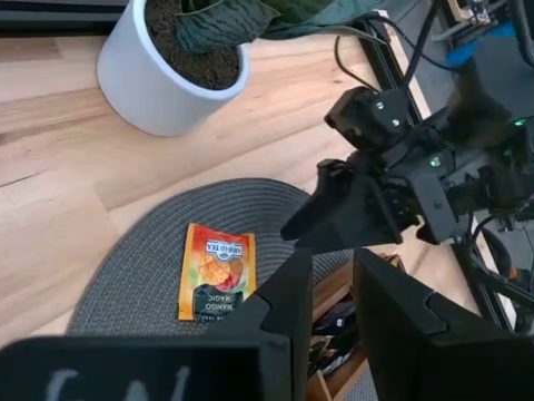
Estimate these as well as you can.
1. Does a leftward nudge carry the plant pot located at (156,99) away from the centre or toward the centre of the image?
Away from the centre.
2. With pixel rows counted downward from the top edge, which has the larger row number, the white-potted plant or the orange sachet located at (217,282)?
The orange sachet.
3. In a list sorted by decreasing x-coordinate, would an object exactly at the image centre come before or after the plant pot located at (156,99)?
Before.
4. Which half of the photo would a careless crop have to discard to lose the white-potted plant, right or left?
Left.
